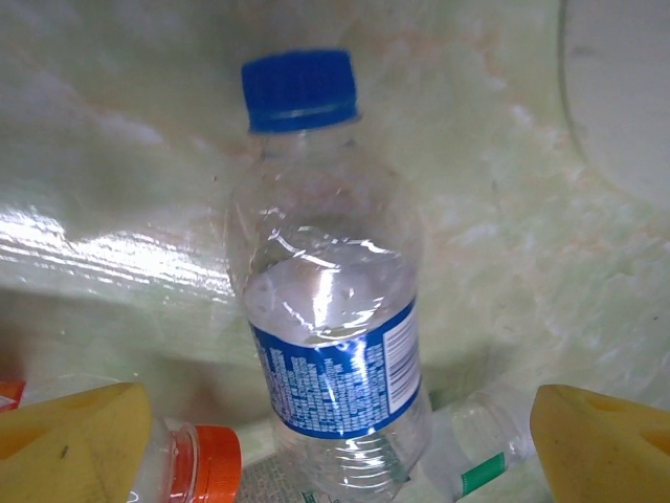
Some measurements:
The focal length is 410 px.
Would you say the green-labelled bottle at (487, 445) is closer to the viewer than the blue-capped bottle at (330, 324), or farther from the viewer?
[a] farther
[b] closer
-> [a] farther
Horizontally speaking, would a leftward step take the gripper toward the orange cap at (216, 461)?
[a] Yes
[b] No
-> [a] Yes
Which direction should the gripper move sideways to give the green-labelled bottle at (487, 445) a wide berth?
[a] right
[b] left
-> [b] left
